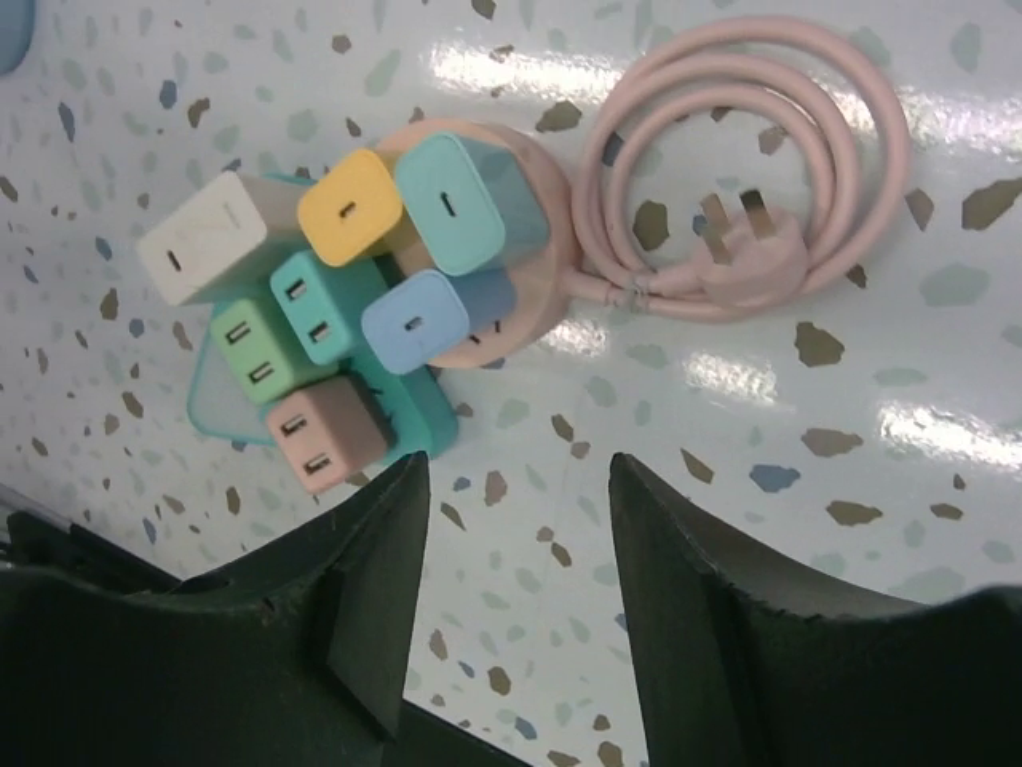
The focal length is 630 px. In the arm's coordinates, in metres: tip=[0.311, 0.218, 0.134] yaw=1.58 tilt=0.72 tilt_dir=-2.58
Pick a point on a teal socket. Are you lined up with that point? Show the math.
Teal socket: at (417, 421)
Where the gripper would land if lowered straight down: (649, 358)
Offset right in the image ≈ -0.096 m
Offset up in the image ≈ -0.031 m
Image right, in the arm's axes = (cos(yaw), sin(yaw)) = (cos(1.58), sin(1.58)) = (-0.009, 1.000)
Image up, in the arm's axes = (-sin(yaw), cos(yaw)) = (-1.000, -0.009)
Move = offset right × image right + offset up × image up = -0.096 × (-0.009, 1.000) + (-0.031) × (-1.000, -0.009) = (0.032, -0.096) m
Goal = tip + move = (0.311, 0.218) + (0.032, -0.096) = (0.343, 0.122) m
Length of the move = √(0.032² + (-0.096)²) = 0.101 m
Lined up (within 0.02 m)? 0.101 ≥ 0.02, so no
